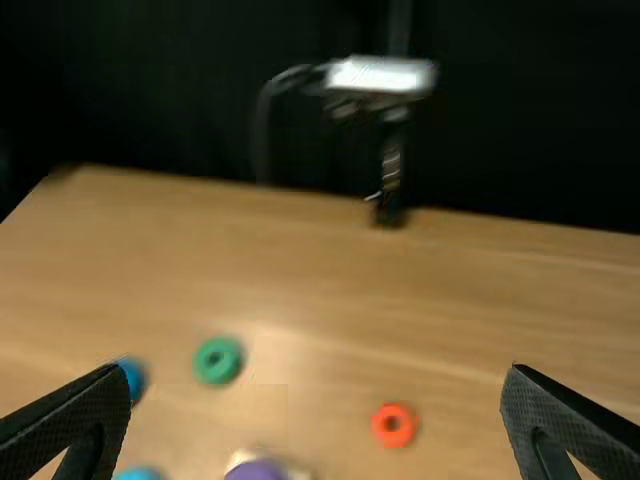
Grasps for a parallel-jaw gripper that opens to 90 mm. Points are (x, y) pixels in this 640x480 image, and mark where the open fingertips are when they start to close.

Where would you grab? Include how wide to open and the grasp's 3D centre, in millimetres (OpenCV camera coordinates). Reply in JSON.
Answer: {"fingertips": [[365, 420], [426, 433]], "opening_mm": 64, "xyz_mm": [87, 198, 413]}

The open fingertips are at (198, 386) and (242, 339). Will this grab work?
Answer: Yes

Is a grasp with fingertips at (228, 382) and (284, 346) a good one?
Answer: No

